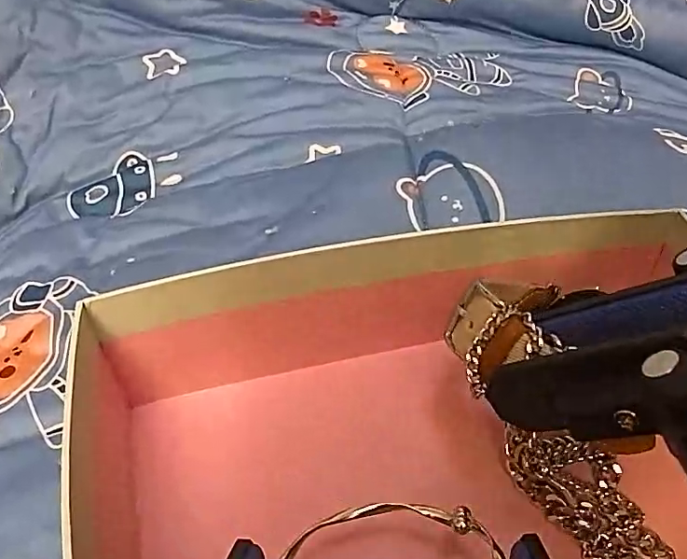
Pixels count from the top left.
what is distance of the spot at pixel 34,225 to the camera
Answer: Roughly 253 millimeters.
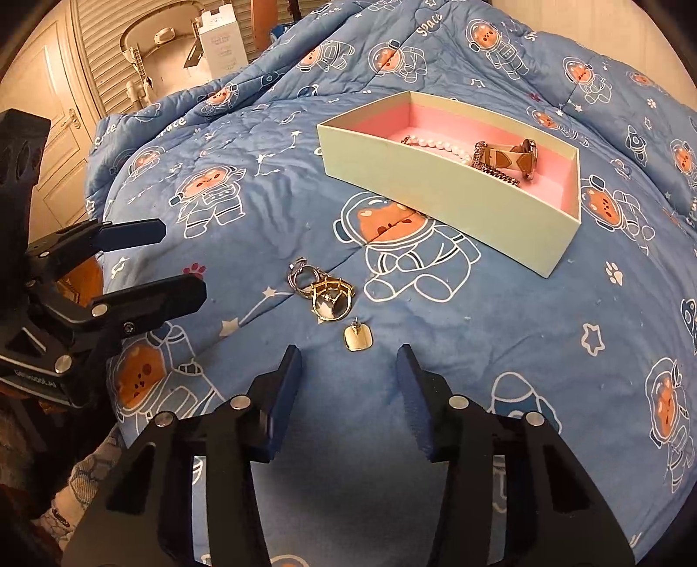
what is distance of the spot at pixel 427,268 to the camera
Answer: Roughly 149 millimeters.
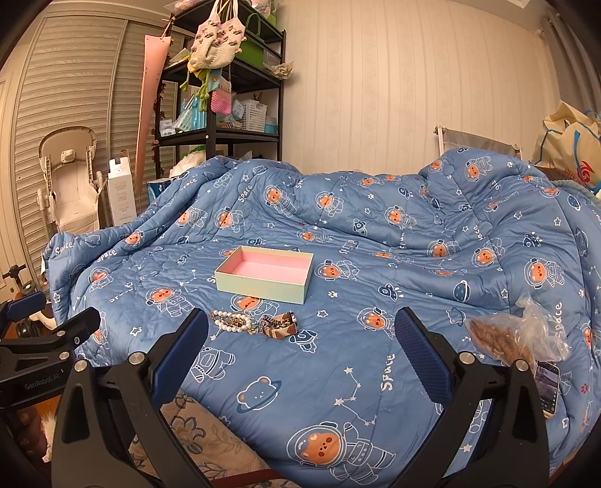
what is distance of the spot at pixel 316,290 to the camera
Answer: Roughly 498 millimeters.
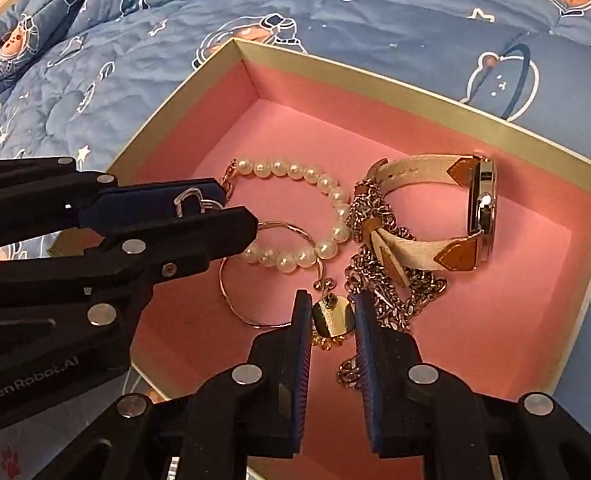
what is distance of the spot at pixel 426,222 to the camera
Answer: Roughly 161 millimeters.
